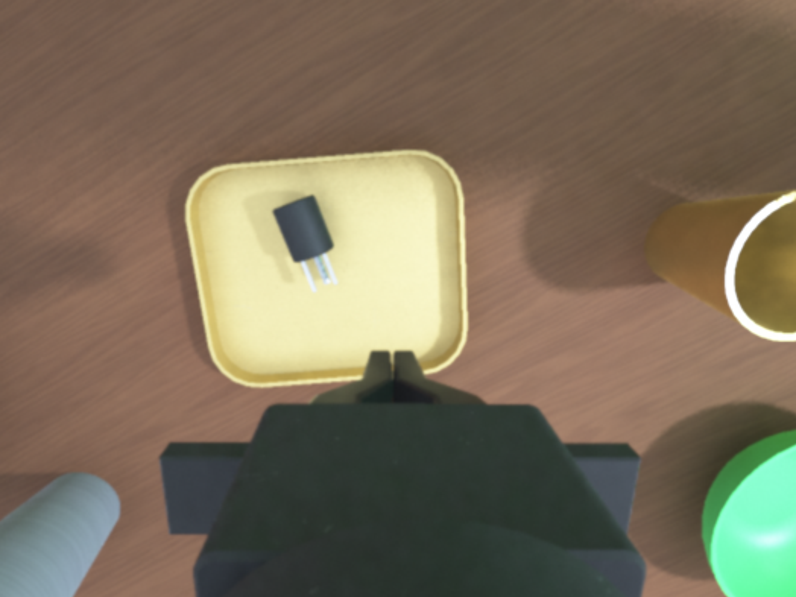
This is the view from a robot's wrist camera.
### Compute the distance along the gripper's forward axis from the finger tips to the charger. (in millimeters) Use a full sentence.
Ignoring sideways offset, the charger is ahead of the fingertips along the gripper's axis by 132 mm.

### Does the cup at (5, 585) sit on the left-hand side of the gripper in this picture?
yes

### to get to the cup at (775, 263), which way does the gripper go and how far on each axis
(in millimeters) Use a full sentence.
The arm brings its fingertips to the cup at (775, 263) by translating the gripper 207 mm right, 12 mm up and 122 mm forward.

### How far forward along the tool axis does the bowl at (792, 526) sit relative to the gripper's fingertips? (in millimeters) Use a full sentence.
In the gripper's forward direction, the gap from the tips to the bowl at (792, 526) measures 155 mm.

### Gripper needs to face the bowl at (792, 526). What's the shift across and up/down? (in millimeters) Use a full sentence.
In the plane at right angles to the fingers, the tool must move to align with the bowl at (792, 526) by 289 mm right and 182 mm down.

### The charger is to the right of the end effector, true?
no

